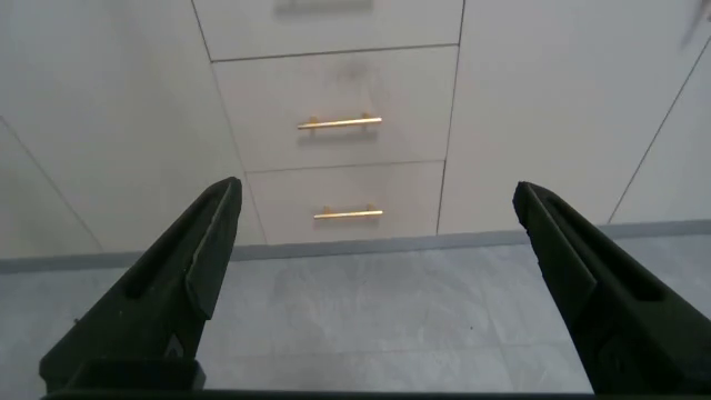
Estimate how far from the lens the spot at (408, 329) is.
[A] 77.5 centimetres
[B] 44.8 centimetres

[A] 77.5 centimetres

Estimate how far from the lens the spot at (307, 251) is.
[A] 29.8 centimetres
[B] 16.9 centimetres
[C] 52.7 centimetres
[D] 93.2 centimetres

[D] 93.2 centimetres

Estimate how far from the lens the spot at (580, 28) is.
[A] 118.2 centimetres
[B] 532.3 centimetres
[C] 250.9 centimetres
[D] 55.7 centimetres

[D] 55.7 centimetres

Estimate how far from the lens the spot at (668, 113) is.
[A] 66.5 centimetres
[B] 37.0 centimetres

[A] 66.5 centimetres

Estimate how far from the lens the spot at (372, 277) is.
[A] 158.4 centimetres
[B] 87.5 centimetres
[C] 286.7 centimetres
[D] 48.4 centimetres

[B] 87.5 centimetres

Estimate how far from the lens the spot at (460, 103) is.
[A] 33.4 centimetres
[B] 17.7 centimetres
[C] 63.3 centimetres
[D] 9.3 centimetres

[C] 63.3 centimetres

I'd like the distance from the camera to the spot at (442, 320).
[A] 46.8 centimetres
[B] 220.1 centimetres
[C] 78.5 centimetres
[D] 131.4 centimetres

[C] 78.5 centimetres

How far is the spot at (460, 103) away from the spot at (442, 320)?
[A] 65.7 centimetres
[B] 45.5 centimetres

[B] 45.5 centimetres

